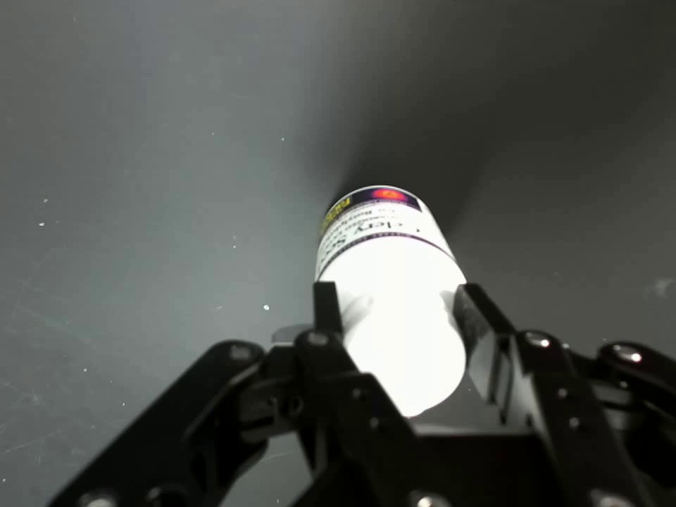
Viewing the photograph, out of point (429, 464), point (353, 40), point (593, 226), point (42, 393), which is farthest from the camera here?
point (42, 393)

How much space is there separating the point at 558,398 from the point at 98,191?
0.225 meters

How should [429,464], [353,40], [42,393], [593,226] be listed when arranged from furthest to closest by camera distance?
[42,393] → [593,226] → [353,40] → [429,464]

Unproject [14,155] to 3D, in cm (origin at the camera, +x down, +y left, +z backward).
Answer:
(-4.8, 15.7, -24.2)

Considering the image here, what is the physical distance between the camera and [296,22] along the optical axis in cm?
22.3

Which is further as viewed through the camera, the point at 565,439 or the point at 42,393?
the point at 42,393

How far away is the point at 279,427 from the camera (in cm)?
11.9

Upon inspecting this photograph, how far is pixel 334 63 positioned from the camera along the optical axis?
0.228 metres

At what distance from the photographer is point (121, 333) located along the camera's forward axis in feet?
0.898

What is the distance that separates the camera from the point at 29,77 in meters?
0.231

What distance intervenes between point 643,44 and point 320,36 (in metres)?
0.135

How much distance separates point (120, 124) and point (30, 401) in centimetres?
17.3

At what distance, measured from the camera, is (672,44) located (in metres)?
0.225

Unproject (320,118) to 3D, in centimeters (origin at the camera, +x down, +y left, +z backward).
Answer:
(-6.1, 0.8, -23.6)

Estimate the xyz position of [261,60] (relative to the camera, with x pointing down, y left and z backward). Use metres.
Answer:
(-0.086, 0.034, -0.228)

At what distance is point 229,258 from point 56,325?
0.106 m

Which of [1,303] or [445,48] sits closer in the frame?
[445,48]

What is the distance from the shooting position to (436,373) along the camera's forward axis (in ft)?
0.539

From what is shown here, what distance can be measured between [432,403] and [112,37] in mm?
203

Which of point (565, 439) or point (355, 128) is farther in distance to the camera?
point (355, 128)

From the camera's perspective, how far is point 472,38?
0.225 metres

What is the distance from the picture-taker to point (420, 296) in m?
0.168

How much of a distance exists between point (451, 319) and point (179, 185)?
0.487 ft
